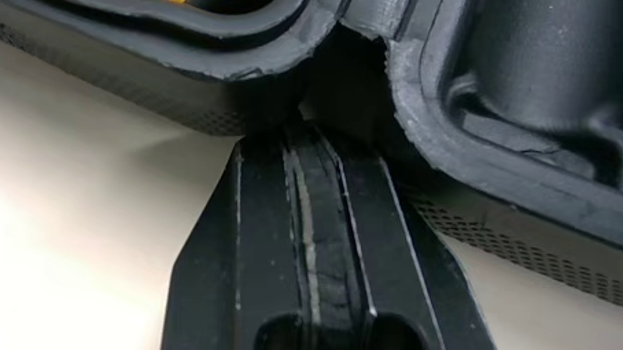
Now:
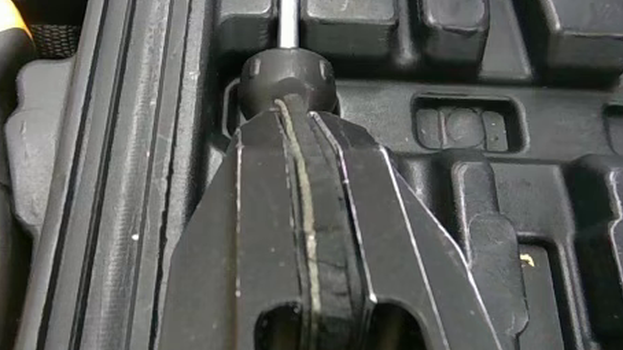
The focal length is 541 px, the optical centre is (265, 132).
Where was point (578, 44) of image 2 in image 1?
out of view
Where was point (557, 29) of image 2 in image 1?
out of view
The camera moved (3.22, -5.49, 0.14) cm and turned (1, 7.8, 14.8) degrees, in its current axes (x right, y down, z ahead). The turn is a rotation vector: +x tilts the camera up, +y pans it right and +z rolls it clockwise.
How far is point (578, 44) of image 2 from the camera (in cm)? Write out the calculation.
In image 1: out of view, so can't triangulate
Estimated depth ~ 11.7 cm
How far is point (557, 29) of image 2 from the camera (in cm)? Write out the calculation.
In image 1: out of view, so can't triangulate
Estimated depth ~ 11.7 cm
